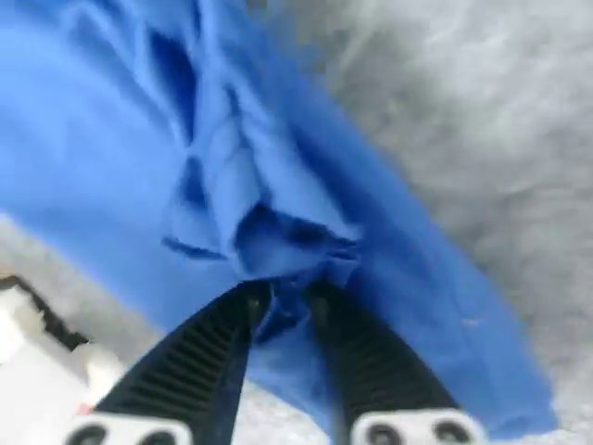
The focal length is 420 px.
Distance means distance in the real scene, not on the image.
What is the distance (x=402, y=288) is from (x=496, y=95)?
0.203ft

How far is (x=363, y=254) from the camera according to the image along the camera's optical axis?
130 millimetres

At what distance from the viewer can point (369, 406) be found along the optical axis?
0.272ft

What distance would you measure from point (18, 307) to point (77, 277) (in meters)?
0.05

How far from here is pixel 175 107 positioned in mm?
119

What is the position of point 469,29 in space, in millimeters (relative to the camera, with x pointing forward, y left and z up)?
(97, -41, 44)

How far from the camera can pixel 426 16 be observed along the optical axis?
97 mm

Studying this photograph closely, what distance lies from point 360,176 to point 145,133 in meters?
0.07

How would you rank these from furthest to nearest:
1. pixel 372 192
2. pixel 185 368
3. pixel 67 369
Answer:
pixel 67 369
pixel 372 192
pixel 185 368

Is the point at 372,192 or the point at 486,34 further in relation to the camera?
the point at 372,192

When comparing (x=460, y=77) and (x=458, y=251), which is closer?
(x=460, y=77)

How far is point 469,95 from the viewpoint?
106 mm

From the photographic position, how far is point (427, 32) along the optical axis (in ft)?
0.33

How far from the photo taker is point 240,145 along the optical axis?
118 millimetres

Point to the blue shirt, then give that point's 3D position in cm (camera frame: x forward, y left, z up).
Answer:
(121, 158), at (13.9, 5.6, 2.0)

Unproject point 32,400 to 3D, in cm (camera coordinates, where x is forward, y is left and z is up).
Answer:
(21.5, 13.3, -9.2)

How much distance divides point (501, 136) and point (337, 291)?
0.201 ft

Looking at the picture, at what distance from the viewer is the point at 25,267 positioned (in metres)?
0.21
